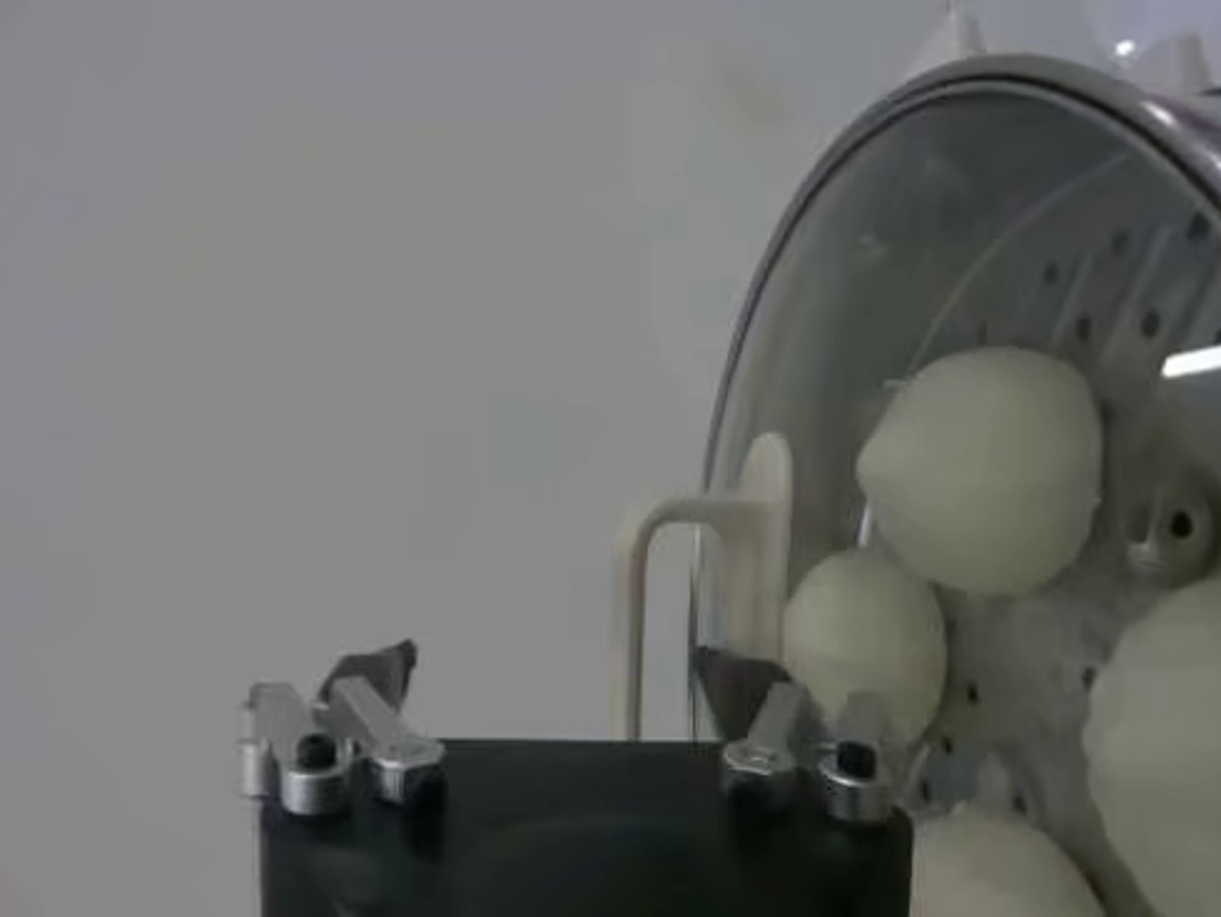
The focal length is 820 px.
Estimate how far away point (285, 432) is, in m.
0.524
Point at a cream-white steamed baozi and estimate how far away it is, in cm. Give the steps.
Pixel: (985, 447)
Edges: (979, 350), (979, 591)
Span in the image = 591 − 350 = 241 px
Real span ≈ 7.4 cm
Depth = focal length × real span / span in the image = 820 × 7.4 / 241 = 25.2 cm
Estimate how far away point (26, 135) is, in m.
0.506
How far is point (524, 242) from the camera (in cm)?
51.7
